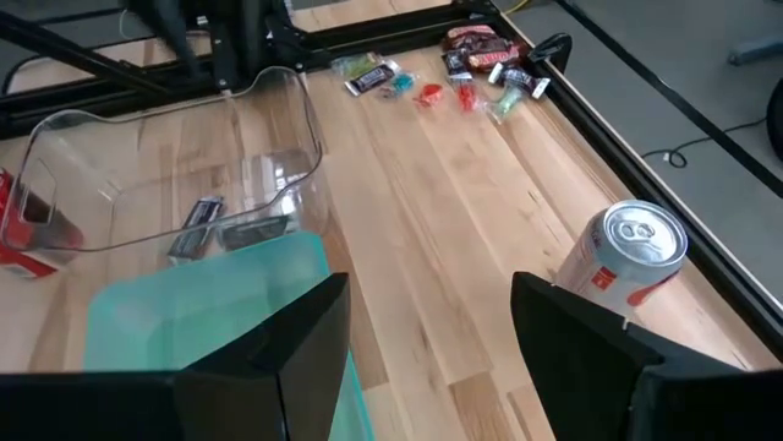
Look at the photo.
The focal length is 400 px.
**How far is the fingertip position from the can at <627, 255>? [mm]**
around 207 mm

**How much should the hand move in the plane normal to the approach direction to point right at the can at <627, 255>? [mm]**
140 mm right / 58 mm down

